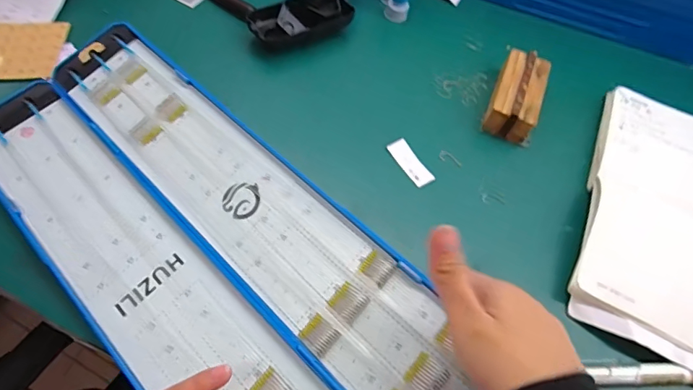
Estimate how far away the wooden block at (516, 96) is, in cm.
43.6
